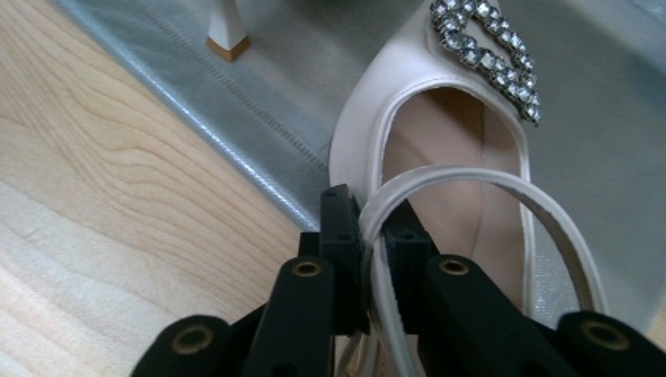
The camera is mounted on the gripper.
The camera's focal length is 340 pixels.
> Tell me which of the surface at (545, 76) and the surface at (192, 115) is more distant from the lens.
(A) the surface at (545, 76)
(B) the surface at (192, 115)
A
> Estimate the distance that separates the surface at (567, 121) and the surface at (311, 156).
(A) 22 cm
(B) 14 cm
B
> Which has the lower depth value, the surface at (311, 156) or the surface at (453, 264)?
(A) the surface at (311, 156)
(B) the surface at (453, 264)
B
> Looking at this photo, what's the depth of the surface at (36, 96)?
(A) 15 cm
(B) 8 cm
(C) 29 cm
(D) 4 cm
A
